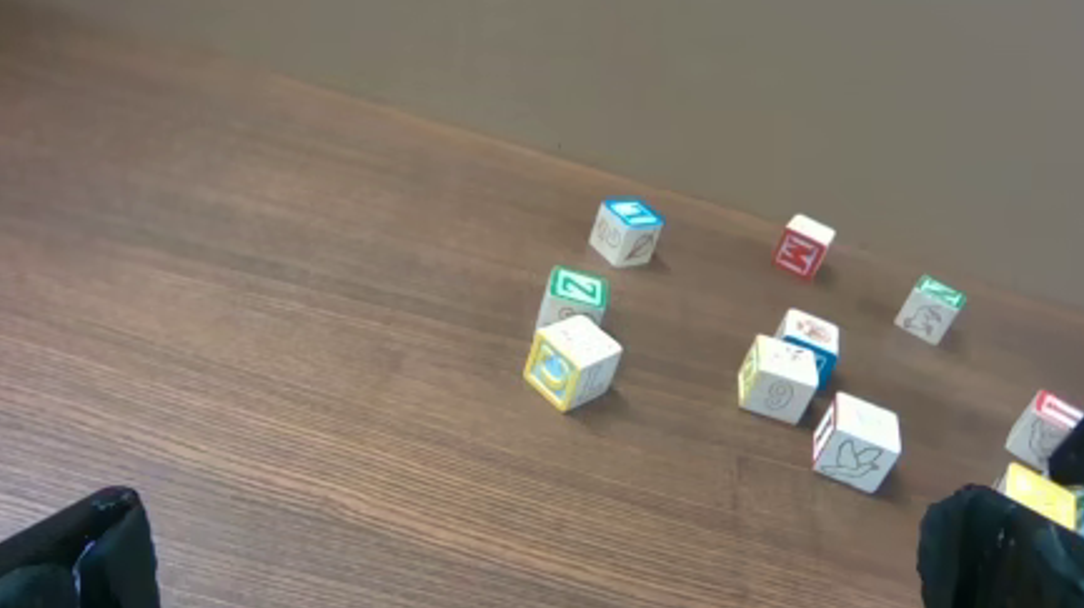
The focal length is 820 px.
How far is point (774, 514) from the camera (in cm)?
35.6
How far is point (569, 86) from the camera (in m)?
0.608
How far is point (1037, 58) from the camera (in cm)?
55.4
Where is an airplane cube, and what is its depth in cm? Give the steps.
Location: (859, 429)
Opposite edges: (820, 427), (896, 460)
Span in the image = √((896 − 820)² + (460 − 427)²) = 83 px
Physical span ≈ 3.7 cm
Depth = focal length × physical span ÷ span in the image = 820 × 3.7 ÷ 83 = 36.6 cm
